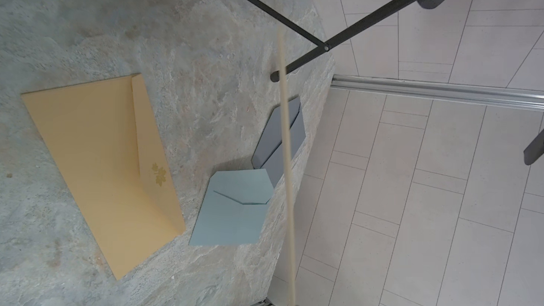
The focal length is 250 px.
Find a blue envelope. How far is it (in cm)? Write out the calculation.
Position in the image: (235, 206)
Edge pixels: (222, 244), (245, 170)
Apparent size = √((245 − 222)² + (244 − 170)²) = 77 px
Physical size ≈ 14.6 cm
Distance from the camera = focal length × physical size / apparent size = 250 × 14.6 / 77 = 47.4 cm
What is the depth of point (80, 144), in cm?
25.5
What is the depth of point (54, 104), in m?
0.230
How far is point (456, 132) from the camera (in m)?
0.693
